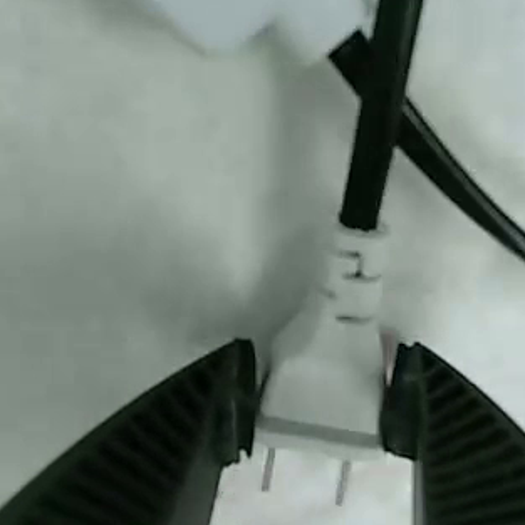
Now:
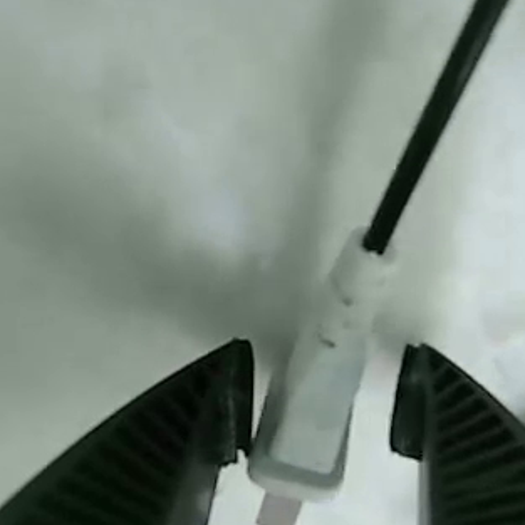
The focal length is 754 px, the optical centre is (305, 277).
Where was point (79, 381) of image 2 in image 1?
out of view
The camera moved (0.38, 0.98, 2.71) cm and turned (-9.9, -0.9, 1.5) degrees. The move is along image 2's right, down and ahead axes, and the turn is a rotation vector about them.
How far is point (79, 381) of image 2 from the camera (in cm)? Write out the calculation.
Same point in image 1: out of view, so can't triangulate
Depth ~ 12.8 cm
